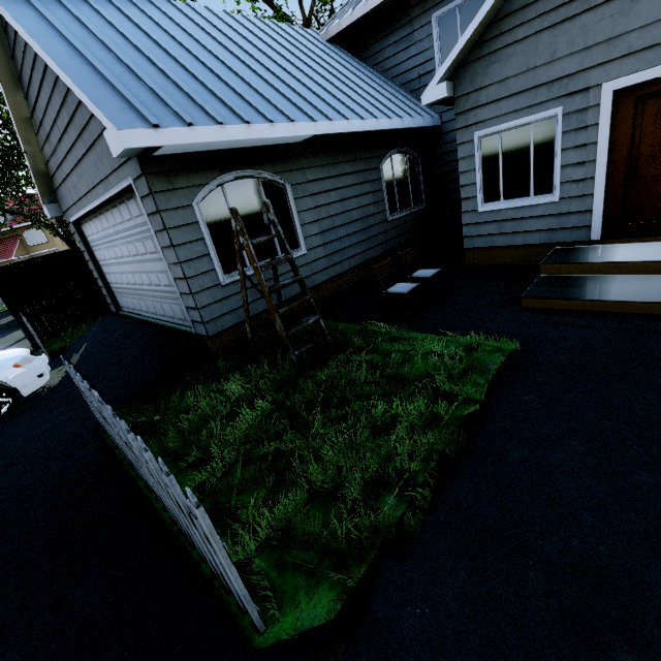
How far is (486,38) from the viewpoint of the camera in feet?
17.7

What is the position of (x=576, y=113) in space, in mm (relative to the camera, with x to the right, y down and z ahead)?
(3767, -3325, 5055)

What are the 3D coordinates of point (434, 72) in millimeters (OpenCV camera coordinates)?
(2721, -6755, 8664)

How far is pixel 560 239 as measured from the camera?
5.86m

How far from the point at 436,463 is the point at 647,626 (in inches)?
50.9

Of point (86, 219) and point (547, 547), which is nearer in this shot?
point (547, 547)

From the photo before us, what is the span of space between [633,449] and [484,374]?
1378 millimetres

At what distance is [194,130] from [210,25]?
15.4 feet

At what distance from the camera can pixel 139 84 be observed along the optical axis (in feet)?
15.2

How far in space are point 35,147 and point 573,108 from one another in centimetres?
1060

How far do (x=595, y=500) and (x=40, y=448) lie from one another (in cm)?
616

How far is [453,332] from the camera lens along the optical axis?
182 inches

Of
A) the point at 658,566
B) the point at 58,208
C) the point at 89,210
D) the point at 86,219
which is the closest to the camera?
the point at 658,566

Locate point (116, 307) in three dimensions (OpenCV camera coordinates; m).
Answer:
(-6.00, -0.65, 9.26)

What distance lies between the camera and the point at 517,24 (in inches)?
200

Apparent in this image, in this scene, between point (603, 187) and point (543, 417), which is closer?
point (543, 417)

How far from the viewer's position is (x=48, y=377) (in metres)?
6.28

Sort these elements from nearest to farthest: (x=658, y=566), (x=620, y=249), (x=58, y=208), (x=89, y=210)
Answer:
(x=658, y=566) < (x=620, y=249) < (x=89, y=210) < (x=58, y=208)

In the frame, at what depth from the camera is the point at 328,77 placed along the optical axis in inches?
297

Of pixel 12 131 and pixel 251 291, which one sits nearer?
pixel 251 291

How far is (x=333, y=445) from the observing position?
9.95 feet

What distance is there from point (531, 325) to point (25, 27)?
7904 mm

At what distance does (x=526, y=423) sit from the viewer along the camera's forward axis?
2844 mm
